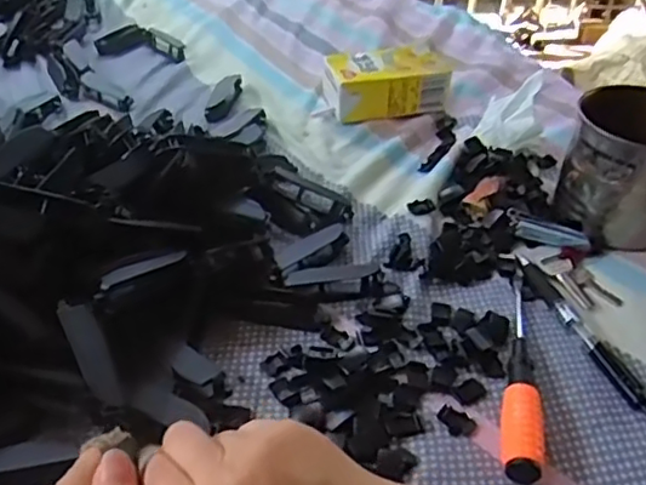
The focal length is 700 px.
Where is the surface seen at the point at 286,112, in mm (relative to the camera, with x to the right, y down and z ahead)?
(-35, -126, 675)

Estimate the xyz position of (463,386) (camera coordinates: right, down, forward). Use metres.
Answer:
(0.084, 0.086, 0.423)

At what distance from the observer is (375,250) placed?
0.513 m

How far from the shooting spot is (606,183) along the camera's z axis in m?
0.508

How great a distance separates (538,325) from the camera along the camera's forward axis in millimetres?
465

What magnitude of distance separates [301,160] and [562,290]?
24.0cm

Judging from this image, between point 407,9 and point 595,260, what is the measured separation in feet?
1.604

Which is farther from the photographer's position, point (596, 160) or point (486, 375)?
point (596, 160)

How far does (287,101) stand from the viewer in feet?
2.272

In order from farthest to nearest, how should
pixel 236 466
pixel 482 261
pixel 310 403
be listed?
pixel 482 261, pixel 310 403, pixel 236 466

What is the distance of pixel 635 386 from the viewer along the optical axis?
41.8cm

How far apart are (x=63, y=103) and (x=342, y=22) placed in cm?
35.2

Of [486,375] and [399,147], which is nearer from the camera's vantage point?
[486,375]

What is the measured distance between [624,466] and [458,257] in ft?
0.572

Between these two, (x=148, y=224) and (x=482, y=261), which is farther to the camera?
(x=482, y=261)

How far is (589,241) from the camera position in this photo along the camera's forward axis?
52.1 centimetres

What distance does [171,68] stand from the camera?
742 millimetres

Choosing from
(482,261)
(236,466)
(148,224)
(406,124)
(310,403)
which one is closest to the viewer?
(236,466)

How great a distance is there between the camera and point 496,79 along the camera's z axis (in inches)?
28.99

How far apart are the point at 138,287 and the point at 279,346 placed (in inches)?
3.73

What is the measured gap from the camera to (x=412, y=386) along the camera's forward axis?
41.6 cm

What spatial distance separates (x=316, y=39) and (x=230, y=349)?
0.479 metres

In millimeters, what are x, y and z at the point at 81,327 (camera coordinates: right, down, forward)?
(-134, 47, 379)
